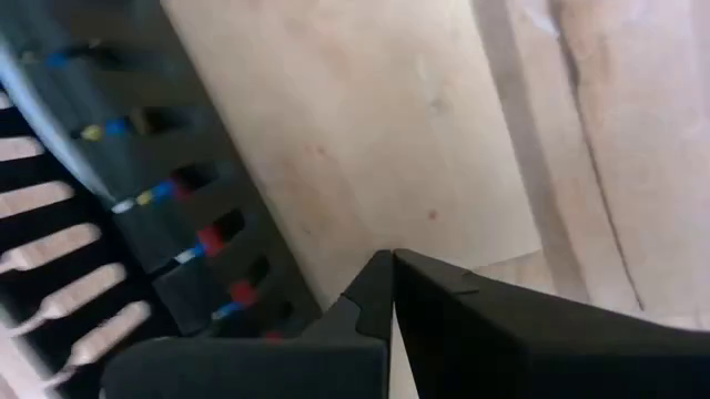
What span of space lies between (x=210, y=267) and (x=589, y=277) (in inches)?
4.15

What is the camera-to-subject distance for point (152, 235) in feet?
0.298

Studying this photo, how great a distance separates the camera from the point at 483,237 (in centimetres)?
10.5

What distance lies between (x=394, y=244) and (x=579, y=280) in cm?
5.5

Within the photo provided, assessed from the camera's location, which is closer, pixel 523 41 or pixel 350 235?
pixel 523 41

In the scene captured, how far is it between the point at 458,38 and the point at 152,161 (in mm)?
83

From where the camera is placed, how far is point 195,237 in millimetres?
92

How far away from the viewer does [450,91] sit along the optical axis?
95mm

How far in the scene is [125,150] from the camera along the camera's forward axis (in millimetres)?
87

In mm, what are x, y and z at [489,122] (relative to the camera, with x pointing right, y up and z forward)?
(35, 21, 95)

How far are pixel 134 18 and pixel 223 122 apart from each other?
34mm

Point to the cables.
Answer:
(168, 193)

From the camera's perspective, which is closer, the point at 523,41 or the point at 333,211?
the point at 523,41

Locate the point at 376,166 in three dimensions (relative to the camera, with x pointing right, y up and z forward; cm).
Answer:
(0.6, 1.0, 10.4)

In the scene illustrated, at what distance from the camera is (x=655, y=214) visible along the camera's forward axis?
0.313 ft

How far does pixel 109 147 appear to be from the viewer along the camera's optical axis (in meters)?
0.087

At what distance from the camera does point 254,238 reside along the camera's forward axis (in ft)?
0.339
